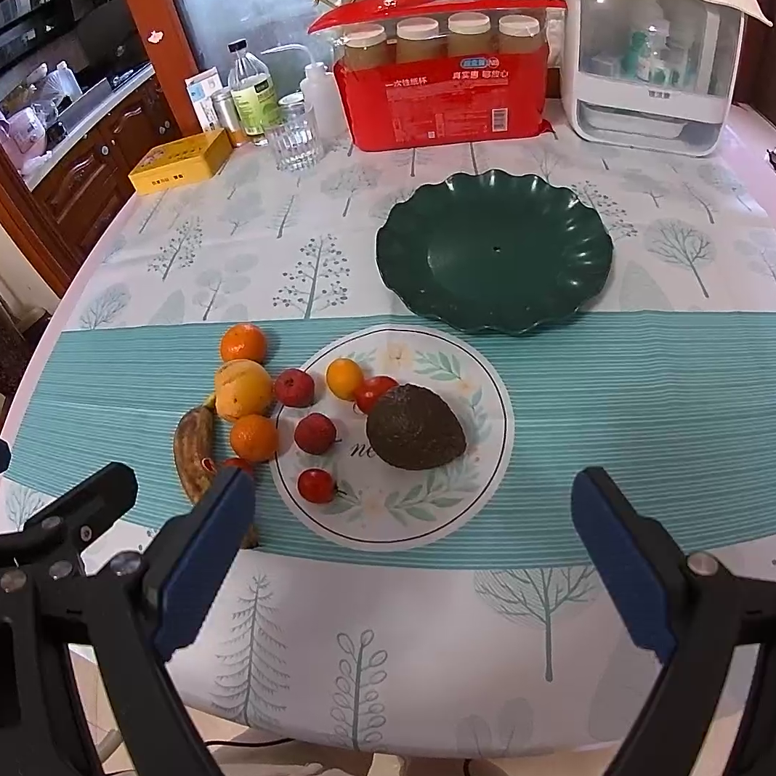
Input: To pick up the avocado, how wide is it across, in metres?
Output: ~0.062 meters
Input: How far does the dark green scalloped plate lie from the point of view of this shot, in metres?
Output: ~0.441 meters
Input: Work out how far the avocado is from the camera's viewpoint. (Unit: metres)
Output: ~0.301 meters
